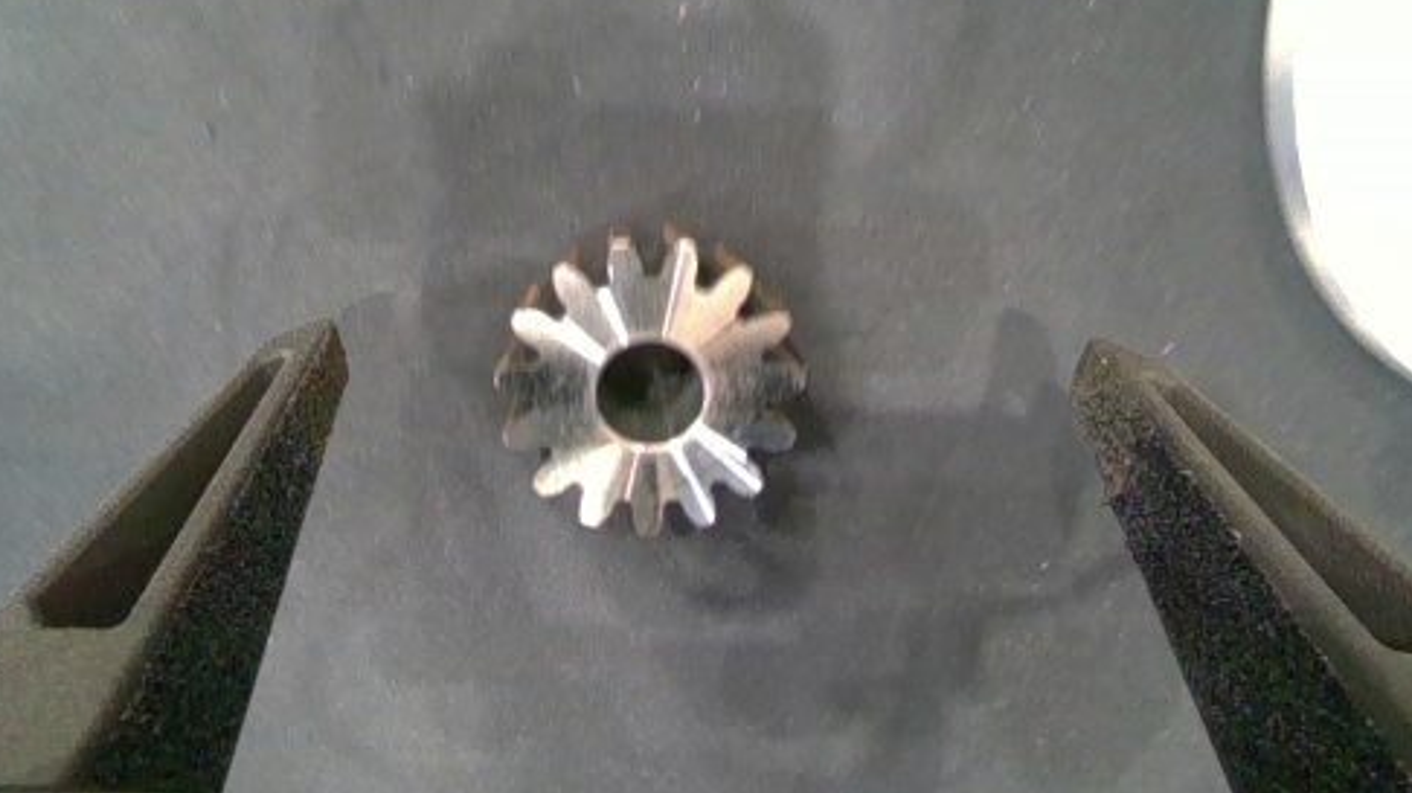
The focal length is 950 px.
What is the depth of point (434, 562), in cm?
16.5
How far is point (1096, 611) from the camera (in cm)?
17.3
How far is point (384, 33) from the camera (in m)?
0.14
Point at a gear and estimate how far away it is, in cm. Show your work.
Pixel: (646, 379)
Edges: (514, 399), (802, 367)
Size in pixels = sqrt((802 - 514)^2 + (399 - 367)^2) = 290 px
True size: about 4.1 cm
Distance from the camera = focal length * true size / size in pixels = 950 * 4.1 / 290 = 13.4 cm
